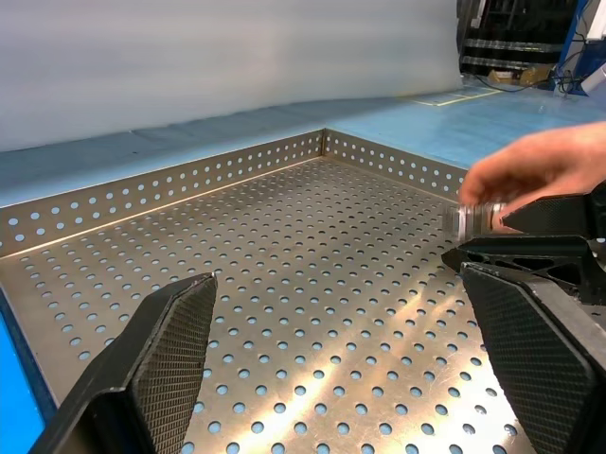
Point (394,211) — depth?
approx. 0.386 metres

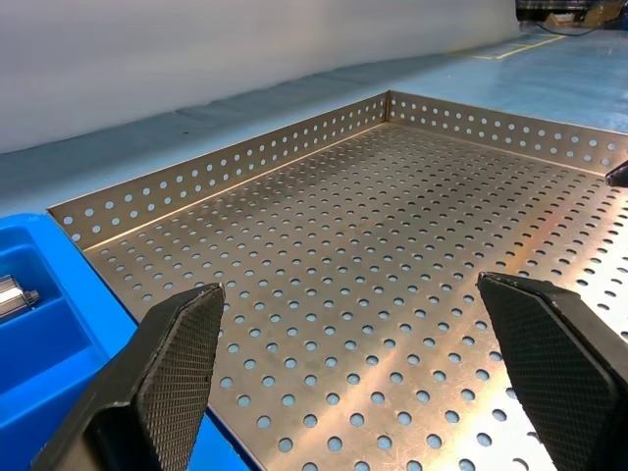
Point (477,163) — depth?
approx. 0.385 metres

